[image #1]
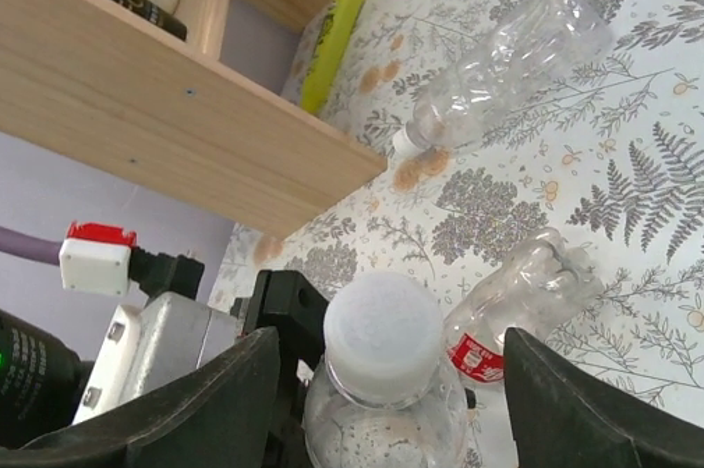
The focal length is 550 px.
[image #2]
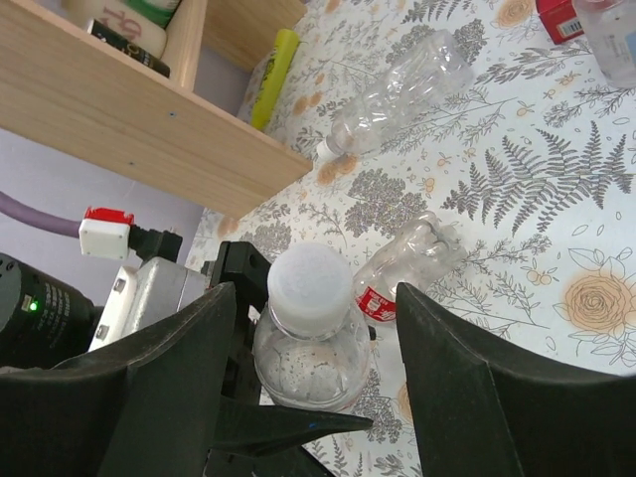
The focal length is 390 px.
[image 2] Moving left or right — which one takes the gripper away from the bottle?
Left
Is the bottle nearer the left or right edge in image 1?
Right
